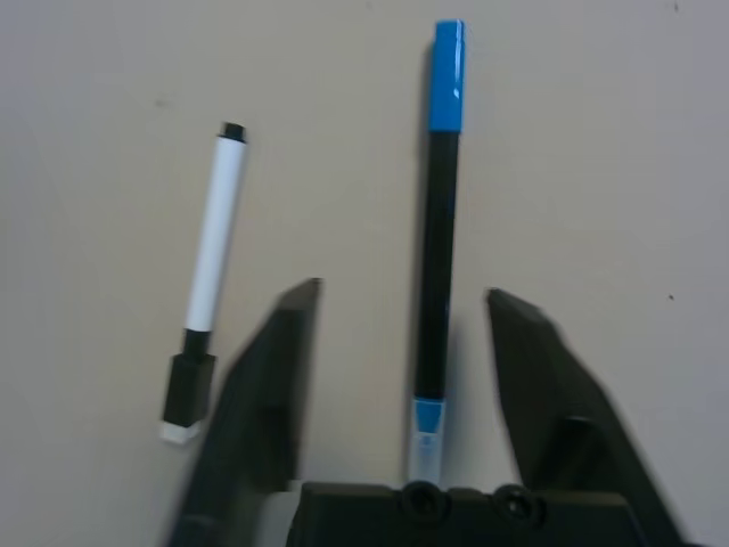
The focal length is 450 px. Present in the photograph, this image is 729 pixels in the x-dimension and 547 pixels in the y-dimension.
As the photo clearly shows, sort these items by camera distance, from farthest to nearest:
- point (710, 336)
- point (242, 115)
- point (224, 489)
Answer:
point (242, 115), point (710, 336), point (224, 489)

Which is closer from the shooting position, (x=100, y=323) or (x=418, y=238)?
(x=418, y=238)

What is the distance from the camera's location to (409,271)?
159 mm

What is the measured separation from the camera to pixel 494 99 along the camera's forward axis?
14.9 cm

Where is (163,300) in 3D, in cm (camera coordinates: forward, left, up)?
(18.0, 8.1, -1.0)

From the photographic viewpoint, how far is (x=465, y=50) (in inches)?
5.90

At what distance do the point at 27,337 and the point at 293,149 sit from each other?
0.477ft

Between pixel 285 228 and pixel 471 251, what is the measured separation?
68mm

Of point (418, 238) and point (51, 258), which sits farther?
point (51, 258)

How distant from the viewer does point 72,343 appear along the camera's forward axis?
190 mm

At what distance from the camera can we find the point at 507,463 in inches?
6.14

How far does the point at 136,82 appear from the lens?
0.175m

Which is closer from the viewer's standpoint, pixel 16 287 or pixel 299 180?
pixel 299 180

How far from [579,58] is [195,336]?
0.537 ft

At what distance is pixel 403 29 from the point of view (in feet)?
0.503

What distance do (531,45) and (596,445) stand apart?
4.99 inches

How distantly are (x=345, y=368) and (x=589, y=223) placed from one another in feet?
0.320

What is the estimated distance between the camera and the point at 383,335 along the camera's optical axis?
162mm

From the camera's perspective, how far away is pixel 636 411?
14.7 cm

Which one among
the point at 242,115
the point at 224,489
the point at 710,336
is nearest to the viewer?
the point at 224,489

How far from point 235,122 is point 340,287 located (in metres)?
0.074

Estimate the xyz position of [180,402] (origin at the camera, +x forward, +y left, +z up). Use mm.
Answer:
(168, 69, -48)

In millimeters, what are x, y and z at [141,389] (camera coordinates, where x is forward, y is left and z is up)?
(185, 92, -47)
